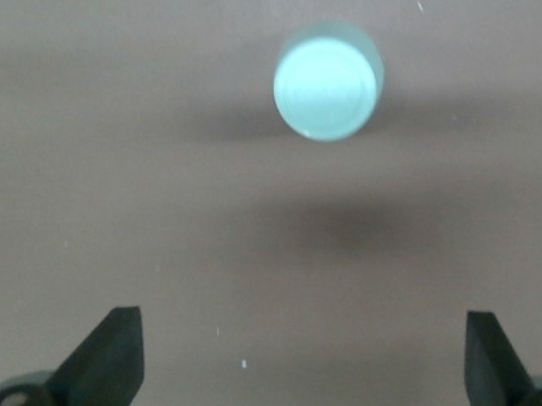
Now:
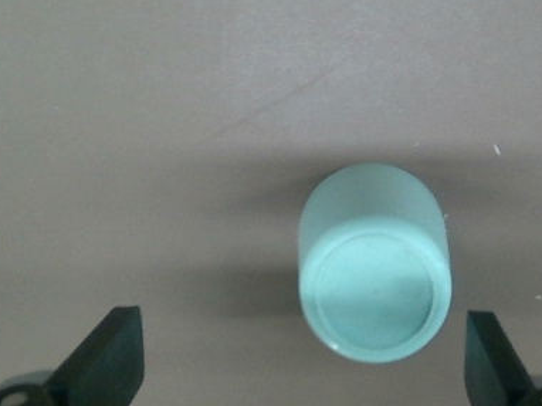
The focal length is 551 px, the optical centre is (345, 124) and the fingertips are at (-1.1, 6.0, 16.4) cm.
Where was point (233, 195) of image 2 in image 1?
[222, 49]
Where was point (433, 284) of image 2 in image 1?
[364, 85]
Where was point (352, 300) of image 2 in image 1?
[309, 93]
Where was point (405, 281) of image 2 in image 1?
[345, 83]
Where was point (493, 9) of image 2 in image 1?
out of view
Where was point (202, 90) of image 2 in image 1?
out of view
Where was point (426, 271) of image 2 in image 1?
[358, 75]
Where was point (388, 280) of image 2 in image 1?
[334, 82]
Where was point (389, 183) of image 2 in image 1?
[337, 28]
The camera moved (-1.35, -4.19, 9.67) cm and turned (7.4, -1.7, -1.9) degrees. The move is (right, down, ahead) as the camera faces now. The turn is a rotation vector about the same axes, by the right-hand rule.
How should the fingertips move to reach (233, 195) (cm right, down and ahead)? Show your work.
Same point in image 1: (222, 49)
Lens distortion: small
Without the rotation = (222, 49) rotated by (-7.4, 1.7, 1.9) degrees = (241, 117)
Shift in y = 117 - 195 = -78 px
Pixels from centre = 117 - 124 = -7 px
Depth = (focal length × move down - pixels from centre × move ahead) / shift = (551 × (-4.19) - (-7) × 9.67) / (-78) = (-2308.69 - (-67.69)) / (-78) = -2241 / (-78) = 28.7 cm
Right of the camera = (x - centre x) × depth / focal length = (233 - 345) × 28.7 / 551 = -5.8 cm
Down from the camera = (y - centre y) × depth / focal length = (195 - 124) × 28.7 / 551 = 3.7 cm
From the fingertips = (right, down, depth) - fingertips = (-5.8, 3.7, 28.7) - (-1.1, 6.0, 16.4) = (-4.7, -2.3, 12.3) cm
Between the fingers? no
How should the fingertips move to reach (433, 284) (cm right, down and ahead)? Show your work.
Same point in image 1: (364, 85)
Lens distortion: small
Without the rotation = (364, 85) rotated by (-7.4, 1.7, 1.9) degrees = (380, 157)
Shift in y = 157 - 284 = -127 px
Pixels from centre = 157 - 124 = 33 px
Depth = (focal length × move down - pixels from centre × move ahead) / shift = (551 × (-4.19) - 33 × 9.67) / (-127) = (-2308.69 - 319.11) / (-127) = -2627.8 / (-127) = 20.7 cm
Right of the camera = (x - centre x) × depth / focal length = (433 - 345) × 20.7 / 551 = 3.3 cm
Down from the camera = (y - centre y) × depth / focal length = (284 - 124) × 20.7 / 551 = 6.0 cm
From the fingertips = (right, down, depth) - fingertips = (3.3, 6.0, 20.7) - (-1.1, 6.0, 16.4) = (4.4, 0.0, 4.3) cm
Between the fingers? no
